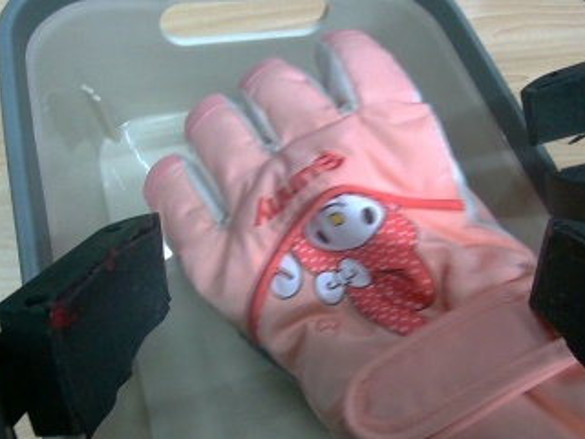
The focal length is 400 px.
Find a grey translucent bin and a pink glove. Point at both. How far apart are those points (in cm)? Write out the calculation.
Grey translucent bin: pixel (103, 85), depth ≈ 18.8 cm
Pink glove: pixel (342, 249), depth ≈ 11.5 cm
Gap in the image plane ≈ 13.1 cm
Depth gap = 18.8 − 11.5 = 7.3 cm
Straight-line distance = √(gap in the image plane² + depth gap²) = √(13.1² + 7.3²) = 15.0 cm
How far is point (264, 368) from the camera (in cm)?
18.9
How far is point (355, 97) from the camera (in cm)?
11.8
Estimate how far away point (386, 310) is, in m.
0.111
